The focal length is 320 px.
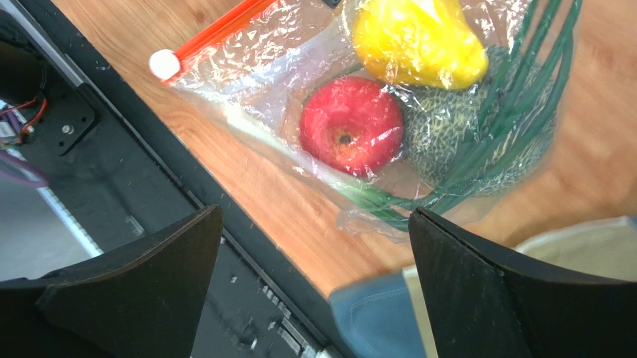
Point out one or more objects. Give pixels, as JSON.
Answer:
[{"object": "yellow fruit", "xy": [419, 41]}, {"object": "leafy ball", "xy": [449, 127]}, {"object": "red fruit", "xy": [351, 123]}, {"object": "white slider", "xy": [160, 63]}]

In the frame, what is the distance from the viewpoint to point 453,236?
0.343 feet

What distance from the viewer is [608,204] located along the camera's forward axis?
30.1 centimetres

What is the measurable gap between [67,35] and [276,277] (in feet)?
1.298

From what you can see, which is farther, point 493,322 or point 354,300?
point 354,300

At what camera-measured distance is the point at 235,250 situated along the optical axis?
1.163 feet

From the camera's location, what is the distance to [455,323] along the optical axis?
0.100 meters

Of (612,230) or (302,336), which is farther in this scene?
(302,336)

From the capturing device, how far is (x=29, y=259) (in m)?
0.382

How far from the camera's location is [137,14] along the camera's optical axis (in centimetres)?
38.2

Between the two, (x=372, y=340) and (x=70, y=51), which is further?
(x=70, y=51)

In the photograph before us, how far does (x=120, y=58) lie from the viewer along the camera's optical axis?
38.3 centimetres

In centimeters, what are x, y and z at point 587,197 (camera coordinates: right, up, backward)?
(26.1, -1.9, -30.4)

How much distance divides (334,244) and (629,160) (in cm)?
29.1

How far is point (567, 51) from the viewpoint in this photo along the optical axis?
0.309 m

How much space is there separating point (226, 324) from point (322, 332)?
0.342ft

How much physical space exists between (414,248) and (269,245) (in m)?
0.230

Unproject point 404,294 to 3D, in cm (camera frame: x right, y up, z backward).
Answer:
(8.4, -10.8, -29.8)
